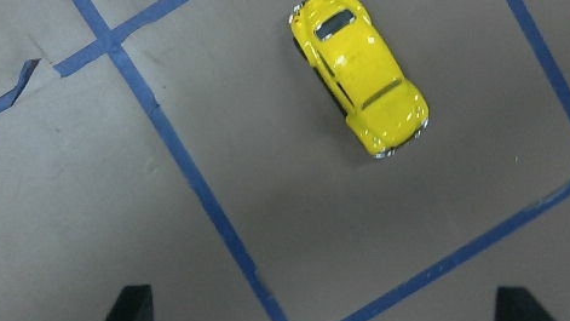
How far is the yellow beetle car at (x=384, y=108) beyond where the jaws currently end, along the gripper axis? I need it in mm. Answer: 176
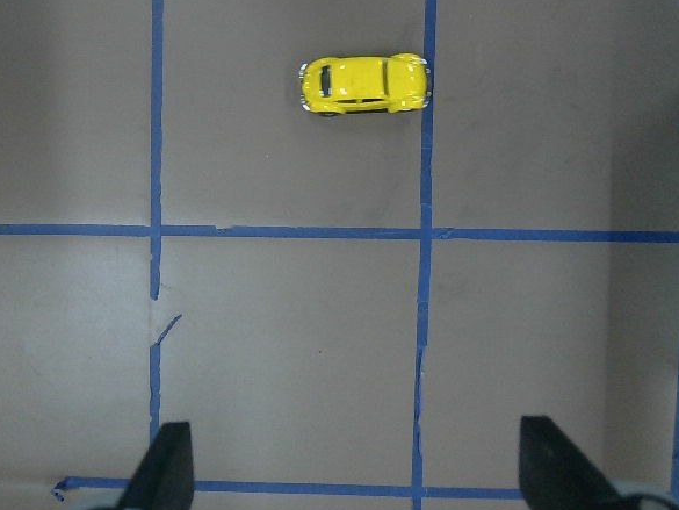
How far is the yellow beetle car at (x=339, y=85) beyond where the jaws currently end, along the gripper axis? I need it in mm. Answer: 314
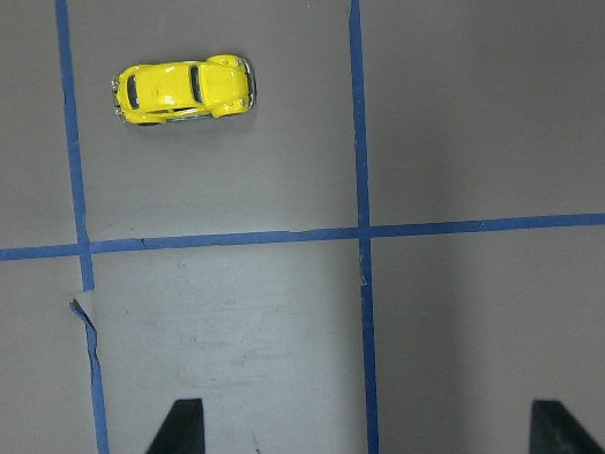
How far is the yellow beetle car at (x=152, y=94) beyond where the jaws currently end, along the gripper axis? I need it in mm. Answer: 274
